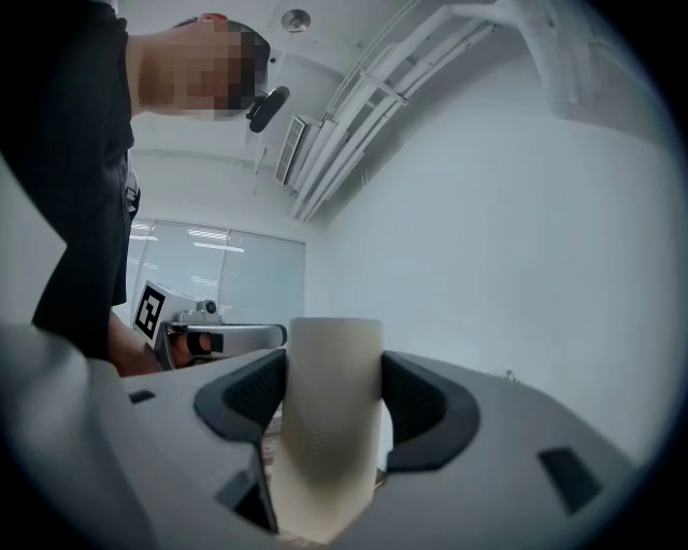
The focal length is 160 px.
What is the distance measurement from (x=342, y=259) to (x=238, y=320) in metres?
1.422

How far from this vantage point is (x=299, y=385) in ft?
0.321

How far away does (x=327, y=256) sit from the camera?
2.299 meters

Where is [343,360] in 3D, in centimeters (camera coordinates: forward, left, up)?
(9.8, 0.0, -5.7)

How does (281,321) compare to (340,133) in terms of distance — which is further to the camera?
(281,321)

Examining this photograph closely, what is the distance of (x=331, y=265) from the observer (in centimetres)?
215.4

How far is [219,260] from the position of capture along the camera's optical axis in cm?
166.3

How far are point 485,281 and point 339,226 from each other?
174.7 cm

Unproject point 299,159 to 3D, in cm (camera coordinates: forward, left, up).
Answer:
(152.8, 48.6, 124.3)

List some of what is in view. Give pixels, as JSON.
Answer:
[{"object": "cream cylinder", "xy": [326, 423]}]

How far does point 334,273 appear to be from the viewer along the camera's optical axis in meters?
2.051

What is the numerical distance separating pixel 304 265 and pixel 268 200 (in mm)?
1124

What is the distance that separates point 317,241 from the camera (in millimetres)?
2419

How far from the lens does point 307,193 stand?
6.443 feet

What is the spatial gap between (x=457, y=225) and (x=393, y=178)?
761mm

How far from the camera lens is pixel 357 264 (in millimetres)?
1651

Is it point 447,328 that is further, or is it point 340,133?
point 340,133

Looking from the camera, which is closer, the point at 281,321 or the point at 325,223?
the point at 281,321
